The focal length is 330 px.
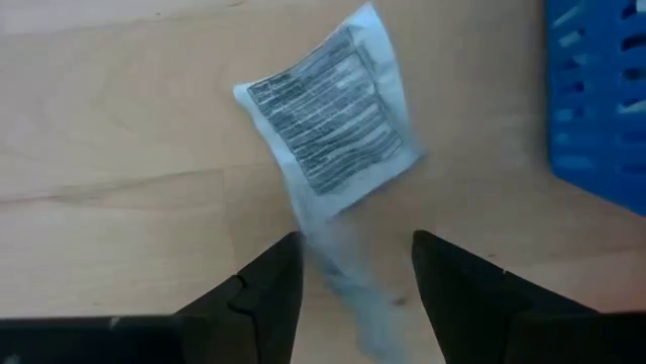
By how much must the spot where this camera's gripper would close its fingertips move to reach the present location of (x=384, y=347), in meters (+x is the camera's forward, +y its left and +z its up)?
(0.001, -0.010, -0.036)

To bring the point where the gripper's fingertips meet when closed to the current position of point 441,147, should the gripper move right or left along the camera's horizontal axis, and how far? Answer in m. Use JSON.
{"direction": "right", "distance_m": 0.027}

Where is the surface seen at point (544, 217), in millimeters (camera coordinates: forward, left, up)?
(110, -74, -11)

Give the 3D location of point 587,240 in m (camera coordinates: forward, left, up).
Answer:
(0.112, -0.091, -0.019)

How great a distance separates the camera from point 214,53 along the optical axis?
0.317 ft

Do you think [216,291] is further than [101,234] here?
No

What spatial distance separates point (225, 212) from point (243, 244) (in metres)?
0.012

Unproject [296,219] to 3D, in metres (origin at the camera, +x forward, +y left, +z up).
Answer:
(0.104, 0.009, -0.011)

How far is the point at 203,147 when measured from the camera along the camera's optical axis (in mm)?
100

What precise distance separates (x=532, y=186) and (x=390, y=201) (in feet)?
0.159

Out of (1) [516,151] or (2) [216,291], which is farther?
(1) [516,151]

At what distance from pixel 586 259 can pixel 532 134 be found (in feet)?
0.160

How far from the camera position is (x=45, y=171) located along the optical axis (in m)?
0.097

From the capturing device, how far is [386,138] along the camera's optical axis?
10.1 cm

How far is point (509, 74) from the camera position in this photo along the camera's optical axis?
0.338 ft

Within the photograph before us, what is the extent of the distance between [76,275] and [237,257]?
0.051 m

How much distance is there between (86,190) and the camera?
99 millimetres

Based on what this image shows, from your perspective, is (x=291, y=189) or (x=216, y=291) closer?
(x=216, y=291)

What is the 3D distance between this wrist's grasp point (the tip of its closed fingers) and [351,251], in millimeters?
4

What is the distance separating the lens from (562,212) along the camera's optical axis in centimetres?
11.0

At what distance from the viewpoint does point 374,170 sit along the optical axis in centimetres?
10.3

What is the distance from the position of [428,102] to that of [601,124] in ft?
0.145

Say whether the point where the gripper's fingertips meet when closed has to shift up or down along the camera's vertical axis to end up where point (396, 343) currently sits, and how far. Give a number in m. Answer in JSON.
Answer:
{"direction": "down", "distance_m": 0.035}

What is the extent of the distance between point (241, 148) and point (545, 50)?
0.100m

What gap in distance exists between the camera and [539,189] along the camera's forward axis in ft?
0.356
